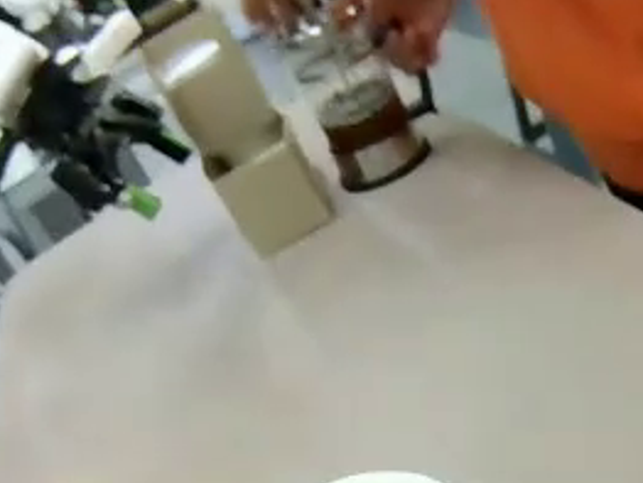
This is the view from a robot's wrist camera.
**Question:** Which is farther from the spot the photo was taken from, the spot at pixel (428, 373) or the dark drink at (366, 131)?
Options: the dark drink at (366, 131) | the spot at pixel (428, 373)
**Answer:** the dark drink at (366, 131)

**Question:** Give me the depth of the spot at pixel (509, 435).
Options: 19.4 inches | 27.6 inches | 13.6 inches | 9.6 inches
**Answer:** 19.4 inches

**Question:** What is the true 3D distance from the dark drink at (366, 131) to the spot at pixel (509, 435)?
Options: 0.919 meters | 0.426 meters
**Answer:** 0.426 meters

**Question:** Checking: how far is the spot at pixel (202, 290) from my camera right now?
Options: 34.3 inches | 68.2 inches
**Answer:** 34.3 inches

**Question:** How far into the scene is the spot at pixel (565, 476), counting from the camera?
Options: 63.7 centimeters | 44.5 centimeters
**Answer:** 44.5 centimeters

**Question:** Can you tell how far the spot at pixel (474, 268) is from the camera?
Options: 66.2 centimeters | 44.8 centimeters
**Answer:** 66.2 centimeters

